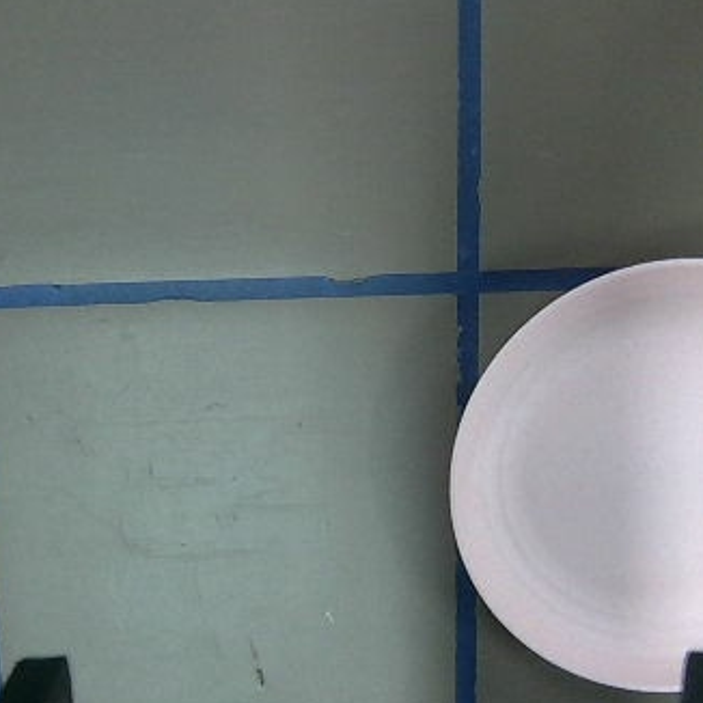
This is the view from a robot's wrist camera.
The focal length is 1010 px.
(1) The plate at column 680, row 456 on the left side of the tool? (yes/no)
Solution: No
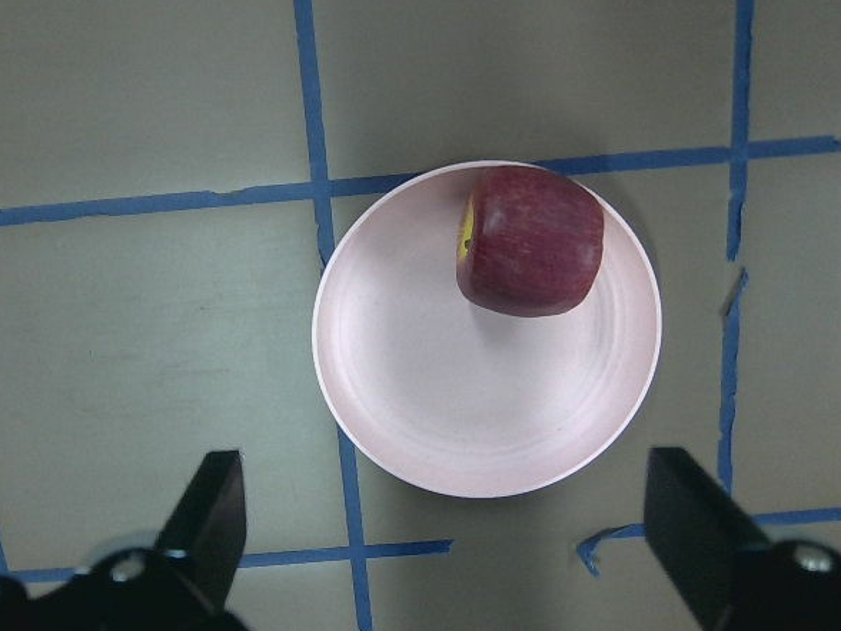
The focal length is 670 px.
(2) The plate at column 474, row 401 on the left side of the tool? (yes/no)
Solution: No
